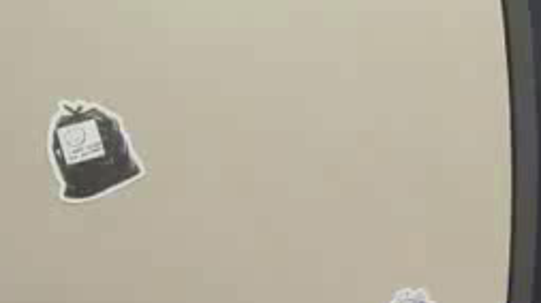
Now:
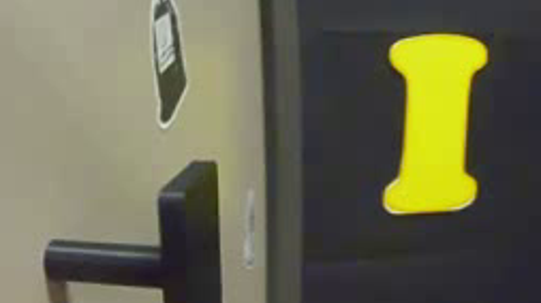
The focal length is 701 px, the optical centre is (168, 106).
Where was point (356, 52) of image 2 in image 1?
hidden
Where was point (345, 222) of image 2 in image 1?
hidden
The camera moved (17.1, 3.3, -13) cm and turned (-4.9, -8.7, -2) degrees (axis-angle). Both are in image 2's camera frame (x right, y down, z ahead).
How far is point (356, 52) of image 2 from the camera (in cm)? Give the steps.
Same point in image 1: hidden, so can't triangulate
Estimated depth: about 102.6 cm
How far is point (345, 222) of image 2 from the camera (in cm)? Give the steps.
Same point in image 1: hidden, so can't triangulate
Estimated depth: about 106.3 cm
